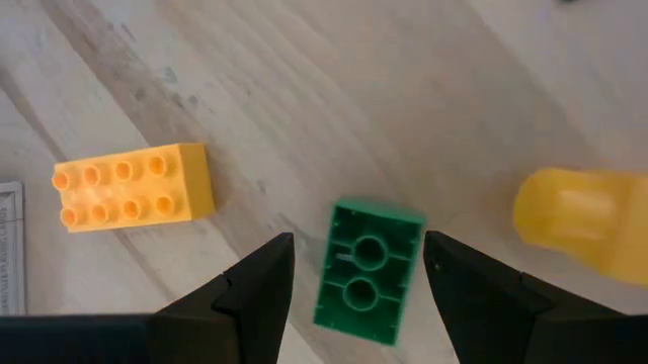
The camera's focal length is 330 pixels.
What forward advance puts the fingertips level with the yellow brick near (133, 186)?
2.6 centimeters

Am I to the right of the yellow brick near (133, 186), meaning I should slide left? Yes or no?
yes

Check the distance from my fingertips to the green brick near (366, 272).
1.3 centimeters

